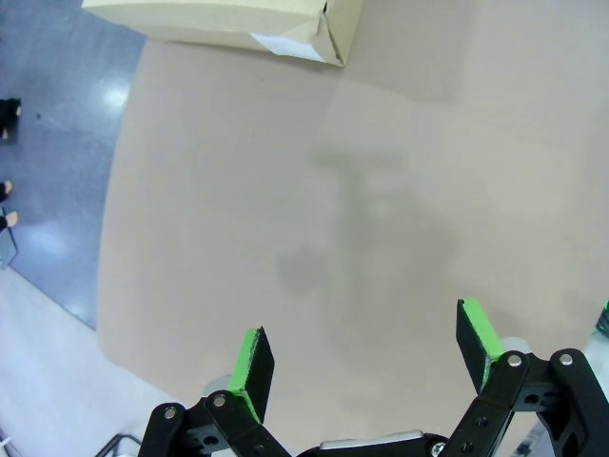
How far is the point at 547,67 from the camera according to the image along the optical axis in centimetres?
25.6

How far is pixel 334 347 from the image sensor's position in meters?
0.35

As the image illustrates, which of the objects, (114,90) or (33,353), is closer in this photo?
(114,90)

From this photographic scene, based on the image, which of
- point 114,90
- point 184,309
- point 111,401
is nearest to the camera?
point 184,309

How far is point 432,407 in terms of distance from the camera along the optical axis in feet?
1.13

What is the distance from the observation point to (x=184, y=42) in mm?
323

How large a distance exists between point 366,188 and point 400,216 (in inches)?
1.61

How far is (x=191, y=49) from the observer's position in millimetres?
322

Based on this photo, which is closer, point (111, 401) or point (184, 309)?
point (184, 309)

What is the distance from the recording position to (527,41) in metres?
0.26

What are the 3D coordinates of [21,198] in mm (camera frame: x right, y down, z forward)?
(-1731, -216, 1586)

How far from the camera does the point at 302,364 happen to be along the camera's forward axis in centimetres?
36.2

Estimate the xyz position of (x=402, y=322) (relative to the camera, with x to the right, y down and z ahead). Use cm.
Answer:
(9.7, 8.9, 33.3)

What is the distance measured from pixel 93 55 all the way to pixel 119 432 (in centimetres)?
221.8

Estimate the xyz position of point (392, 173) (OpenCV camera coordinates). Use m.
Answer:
(0.080, -0.055, 0.309)

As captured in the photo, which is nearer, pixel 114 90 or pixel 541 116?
pixel 541 116

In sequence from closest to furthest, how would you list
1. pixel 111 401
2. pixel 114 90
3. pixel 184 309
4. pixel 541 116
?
pixel 541 116 → pixel 184 309 → pixel 114 90 → pixel 111 401

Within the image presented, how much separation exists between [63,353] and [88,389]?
0.28 m

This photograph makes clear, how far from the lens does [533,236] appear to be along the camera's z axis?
29.1 centimetres

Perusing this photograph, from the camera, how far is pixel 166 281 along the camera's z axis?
14.83 inches

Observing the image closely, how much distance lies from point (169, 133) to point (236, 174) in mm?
92

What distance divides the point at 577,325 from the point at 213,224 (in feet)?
1.38

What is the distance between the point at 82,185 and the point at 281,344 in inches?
61.80
